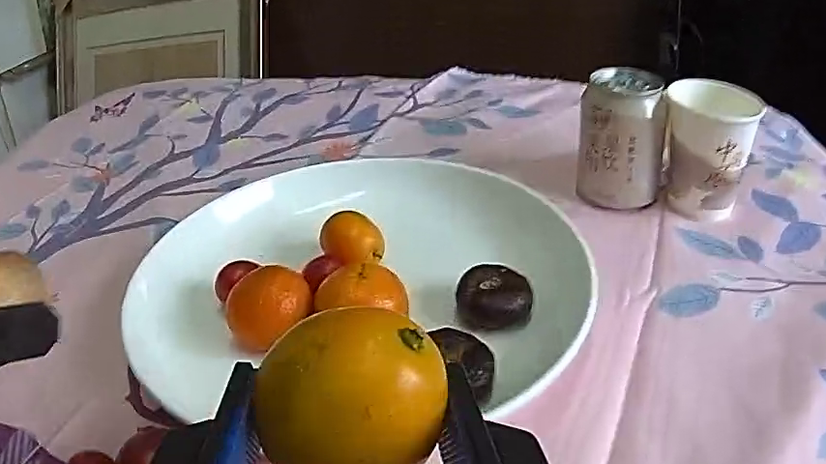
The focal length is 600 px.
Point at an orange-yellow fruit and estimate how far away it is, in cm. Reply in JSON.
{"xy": [349, 397], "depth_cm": 9.9}
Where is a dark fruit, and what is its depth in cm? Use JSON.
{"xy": [494, 297], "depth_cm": 29.7}
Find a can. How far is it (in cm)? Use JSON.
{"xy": [624, 109], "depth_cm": 36.1}
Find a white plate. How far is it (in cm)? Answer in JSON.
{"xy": [446, 218], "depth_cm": 39.1}
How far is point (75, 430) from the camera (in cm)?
27.6
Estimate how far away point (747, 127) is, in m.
0.319
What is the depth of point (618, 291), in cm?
32.3
